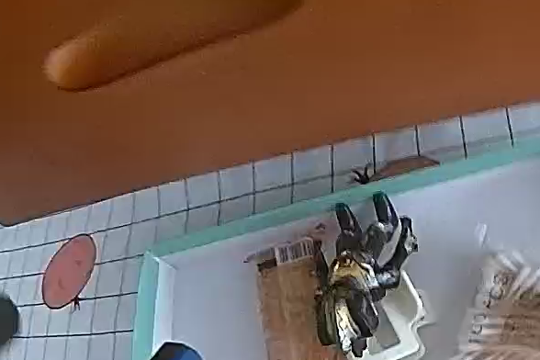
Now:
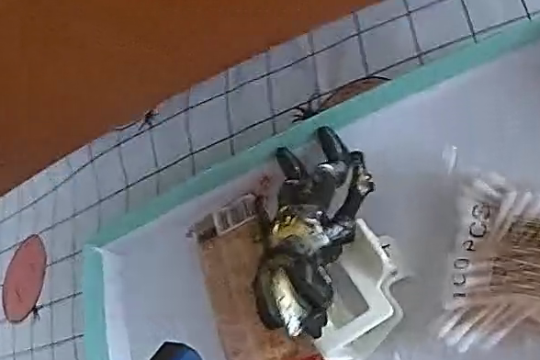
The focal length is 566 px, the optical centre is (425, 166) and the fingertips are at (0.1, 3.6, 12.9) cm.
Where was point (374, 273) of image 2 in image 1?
[407, 315]
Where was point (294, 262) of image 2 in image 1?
[353, 295]
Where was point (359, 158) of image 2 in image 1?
[407, 222]
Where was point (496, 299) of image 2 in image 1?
[502, 348]
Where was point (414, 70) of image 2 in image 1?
[460, 159]
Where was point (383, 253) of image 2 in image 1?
[418, 301]
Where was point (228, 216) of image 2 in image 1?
[288, 251]
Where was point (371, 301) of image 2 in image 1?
[402, 337]
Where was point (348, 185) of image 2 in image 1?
[396, 242]
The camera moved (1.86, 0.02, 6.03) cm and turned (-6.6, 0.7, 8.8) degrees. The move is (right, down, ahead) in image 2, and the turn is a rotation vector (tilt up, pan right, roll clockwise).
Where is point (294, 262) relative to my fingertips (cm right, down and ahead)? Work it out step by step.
Same point in image 1: (353, 295)
Lens distortion: small
Corrected for the turn = (353, 295) rotated by (6.6, -0.7, -8.8) degrees = (363, 238)
Parallax in x = 363 - 294 = 69 px
Pixels from centre = 363 - 425 = -62 px
Depth = (focal length × move right - pixels from centre × move ahead) / parallax = (566 × 1.86 - (-62) × 6.03) / 69 = (1052.76 - (-373.86)) / 69 = 1426.62 / 69 = 20.7 cm
Right of the camera ≈ -4.9 cm
Down from the camera ≈ 3.6 cm
Offset = (right, down, depth) - fingertips = (-4.9, 3.6, 20.7) - (0.1, 3.6, 12.9) = (-5.0, 0.0, 7.8) cm
Between the fingers? no
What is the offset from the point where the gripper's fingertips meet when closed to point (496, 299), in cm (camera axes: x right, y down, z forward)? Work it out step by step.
Same point in image 1: (502, 348)
Lens distortion: too large to triangulate
Depth ≈ 22.4 cm
Right of the camera ≈ 2.9 cm
Down from the camera ≈ 5.4 cm
Offset = (right, down, depth) - fingertips = (2.9, 5.4, 22.4) - (0.1, 3.6, 12.9) = (2.8, 1.8, 9.5) cm
Between the fingers? no
